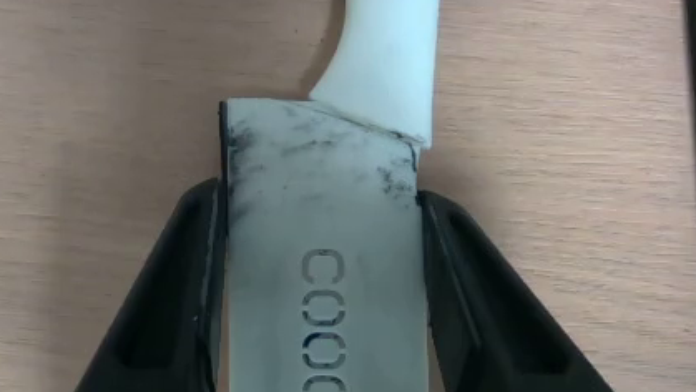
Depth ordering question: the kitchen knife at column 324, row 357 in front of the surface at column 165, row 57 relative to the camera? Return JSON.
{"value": true}
